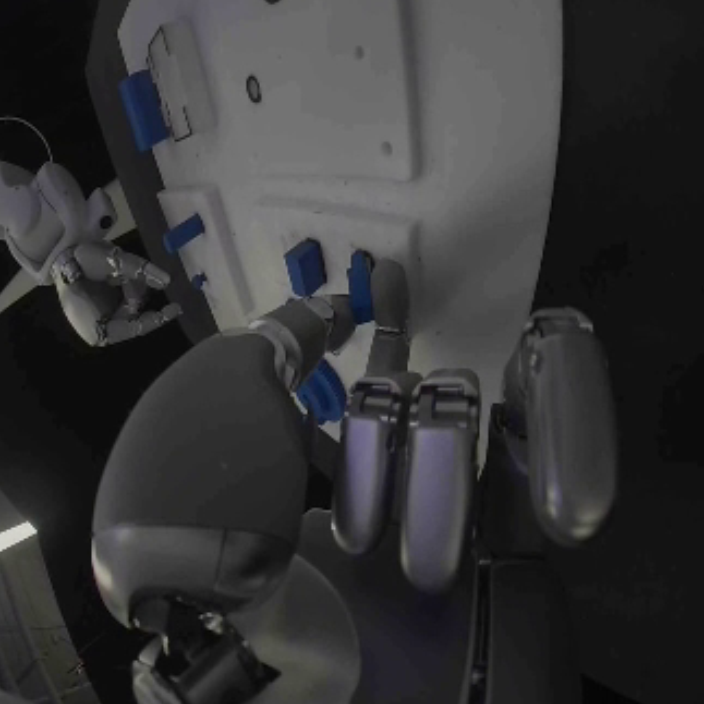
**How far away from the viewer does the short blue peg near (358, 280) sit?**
13.1cm.

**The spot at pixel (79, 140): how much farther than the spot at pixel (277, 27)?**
78.1cm.

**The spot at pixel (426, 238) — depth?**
12.0cm.

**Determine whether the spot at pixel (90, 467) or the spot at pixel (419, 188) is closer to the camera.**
The spot at pixel (419, 188).

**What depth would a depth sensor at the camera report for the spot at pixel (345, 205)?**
13.9cm.

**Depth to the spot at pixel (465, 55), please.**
7.3cm.

